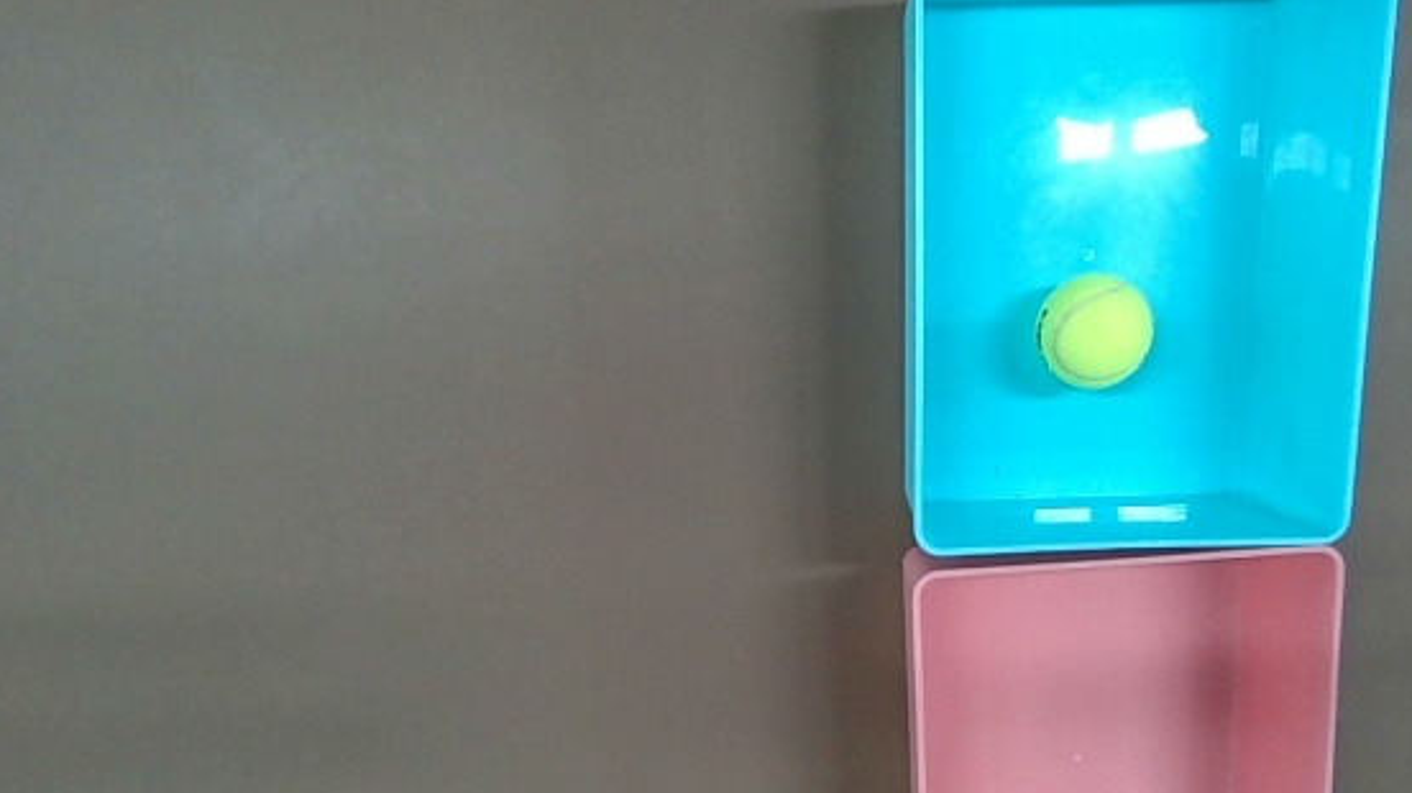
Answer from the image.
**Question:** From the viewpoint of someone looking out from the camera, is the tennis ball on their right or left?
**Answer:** Right

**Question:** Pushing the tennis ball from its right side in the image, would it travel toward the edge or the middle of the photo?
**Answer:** The middle

